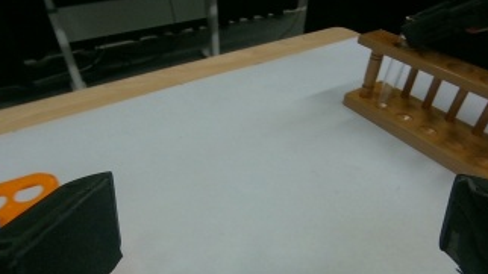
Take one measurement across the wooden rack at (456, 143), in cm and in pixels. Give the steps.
Real size ≈ 9.1 cm
Edges: (448, 166), (484, 70)
Size in the image = √((484 - 448)² + (166 - 70)²) = 103 px
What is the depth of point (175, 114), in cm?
38.7
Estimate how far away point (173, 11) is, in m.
1.670
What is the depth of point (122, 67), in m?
1.851
